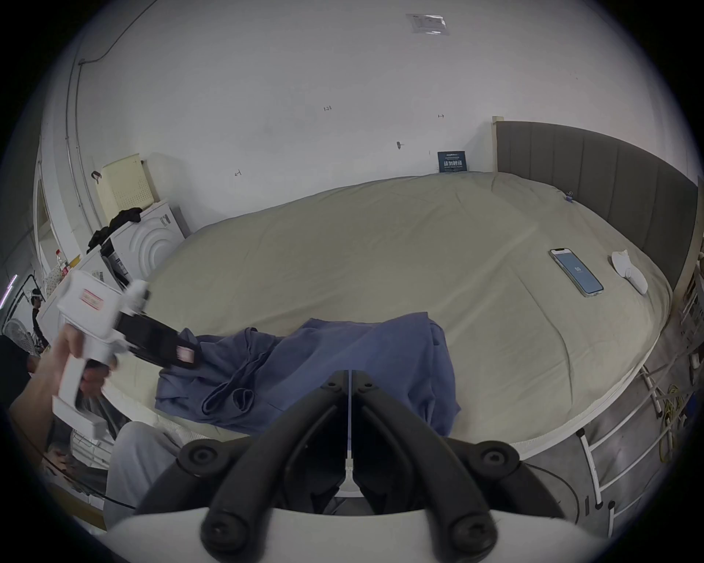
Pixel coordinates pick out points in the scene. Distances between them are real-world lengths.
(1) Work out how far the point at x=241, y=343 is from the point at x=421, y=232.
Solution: 425 millimetres
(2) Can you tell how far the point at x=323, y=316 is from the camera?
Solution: 316 millimetres
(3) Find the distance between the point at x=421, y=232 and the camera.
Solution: 459 millimetres
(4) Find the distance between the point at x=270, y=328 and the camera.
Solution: 316 millimetres
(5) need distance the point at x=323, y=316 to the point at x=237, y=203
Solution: 1254 millimetres
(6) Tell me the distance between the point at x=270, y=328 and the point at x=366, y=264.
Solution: 214 millimetres
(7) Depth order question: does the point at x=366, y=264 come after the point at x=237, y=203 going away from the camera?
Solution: no
